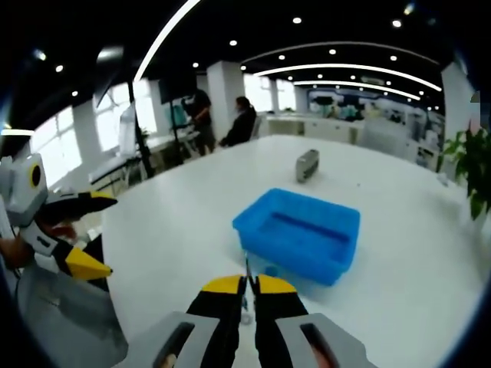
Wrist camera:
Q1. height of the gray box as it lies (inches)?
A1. 2.7 inches

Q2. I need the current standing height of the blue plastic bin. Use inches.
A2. 2.1 inches

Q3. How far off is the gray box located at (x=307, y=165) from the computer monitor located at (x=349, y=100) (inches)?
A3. 201.0 inches

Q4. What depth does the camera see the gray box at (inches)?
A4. 16.1 inches

